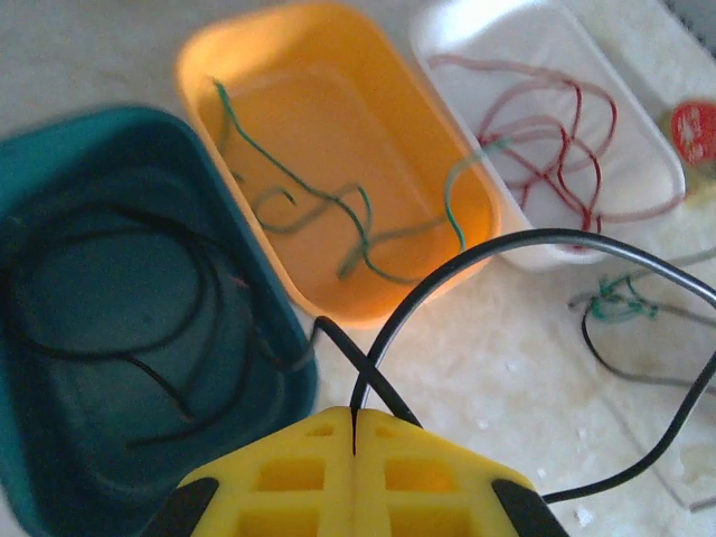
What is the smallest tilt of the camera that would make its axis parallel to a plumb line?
21 degrees
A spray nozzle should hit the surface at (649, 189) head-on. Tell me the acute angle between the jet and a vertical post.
82 degrees
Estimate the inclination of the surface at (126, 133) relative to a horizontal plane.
79 degrees
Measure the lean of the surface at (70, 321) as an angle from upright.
88 degrees
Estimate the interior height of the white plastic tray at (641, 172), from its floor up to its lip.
63 millimetres
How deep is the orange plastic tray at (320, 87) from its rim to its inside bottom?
62 millimetres
